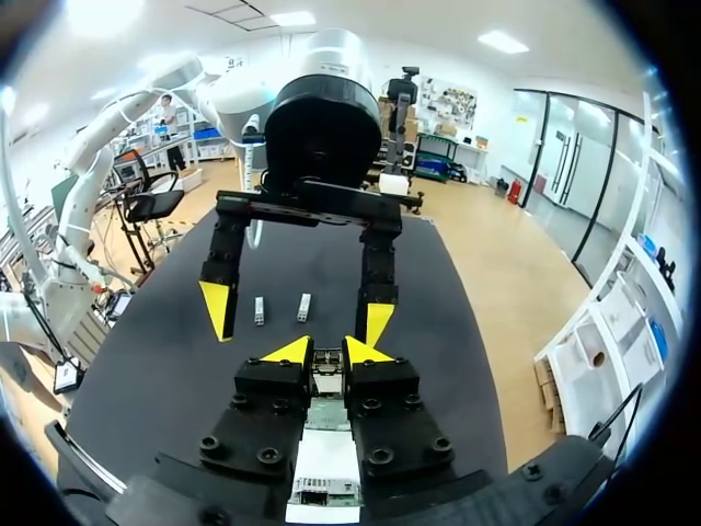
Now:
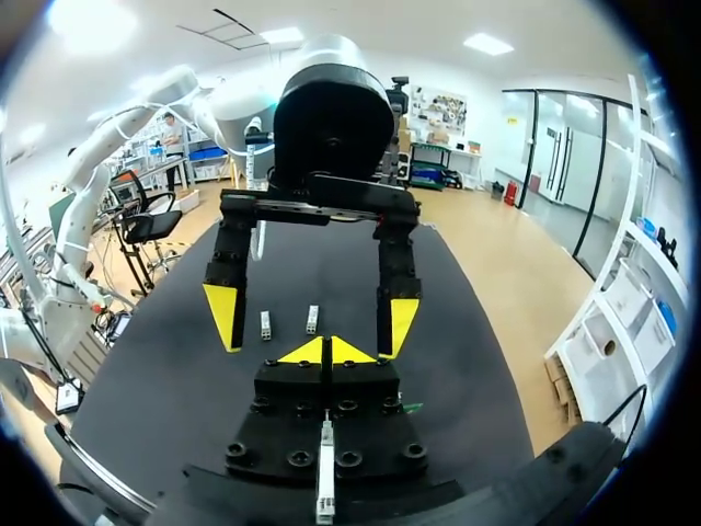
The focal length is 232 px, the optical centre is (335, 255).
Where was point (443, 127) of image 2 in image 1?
[451, 120]
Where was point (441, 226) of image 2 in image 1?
[441, 220]
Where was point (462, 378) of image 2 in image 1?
[443, 376]
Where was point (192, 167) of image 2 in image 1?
[196, 145]
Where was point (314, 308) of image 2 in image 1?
[307, 296]
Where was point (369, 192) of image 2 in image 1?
[356, 199]
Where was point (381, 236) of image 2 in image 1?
[366, 240]
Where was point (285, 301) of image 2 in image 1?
[279, 289]
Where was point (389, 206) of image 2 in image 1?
[374, 214]
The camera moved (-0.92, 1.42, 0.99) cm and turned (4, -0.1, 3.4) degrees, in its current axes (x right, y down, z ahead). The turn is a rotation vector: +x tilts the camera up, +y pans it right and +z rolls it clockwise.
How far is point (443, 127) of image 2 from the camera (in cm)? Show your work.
In image 1: (451, 120)
Lens distortion: too large to triangulate
Depth ≈ 341.9 cm
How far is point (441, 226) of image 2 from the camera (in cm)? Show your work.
In image 1: (441, 220)
Lens distortion: too large to triangulate
Depth ≈ 234.3 cm
